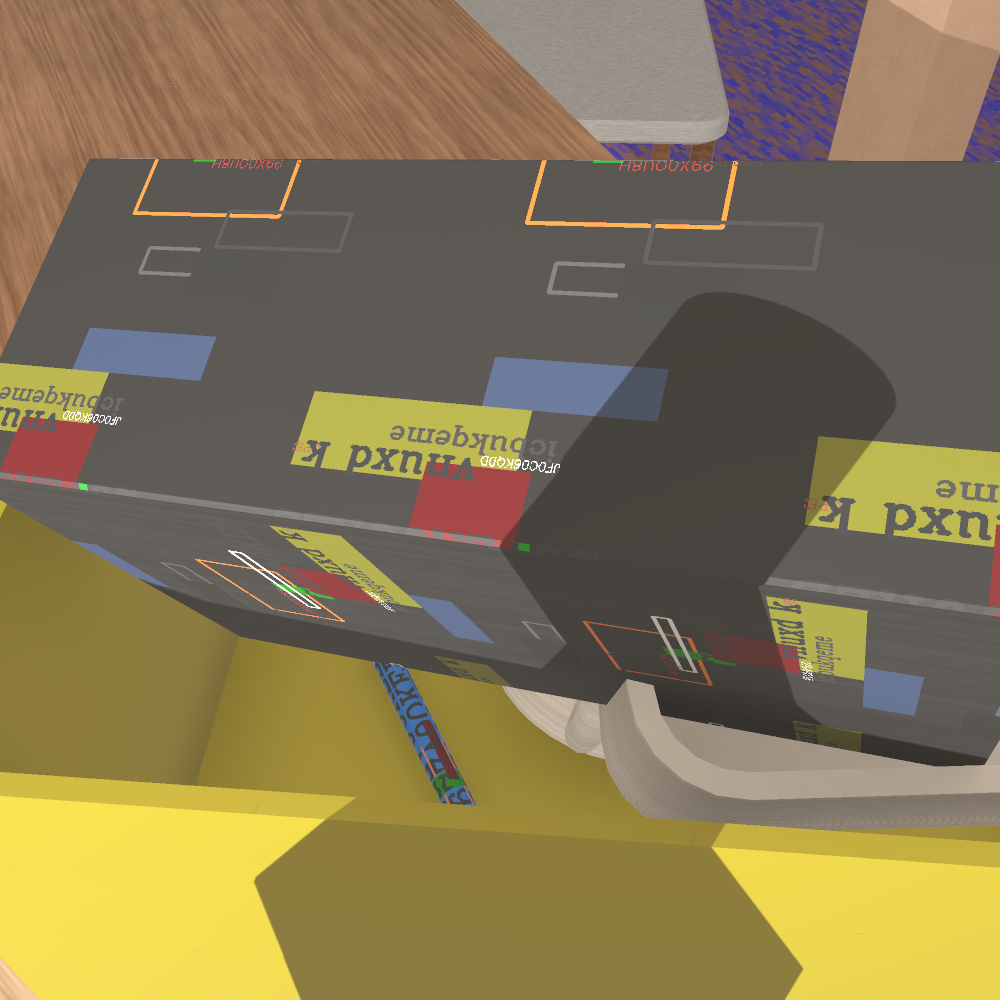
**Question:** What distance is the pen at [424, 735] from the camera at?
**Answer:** 369 millimeters

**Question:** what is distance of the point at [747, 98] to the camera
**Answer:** 2289 millimeters

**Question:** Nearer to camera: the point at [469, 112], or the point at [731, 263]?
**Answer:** the point at [731, 263]

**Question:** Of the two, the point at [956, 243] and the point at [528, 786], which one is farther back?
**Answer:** the point at [528, 786]

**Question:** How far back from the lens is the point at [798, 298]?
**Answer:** 152 millimeters

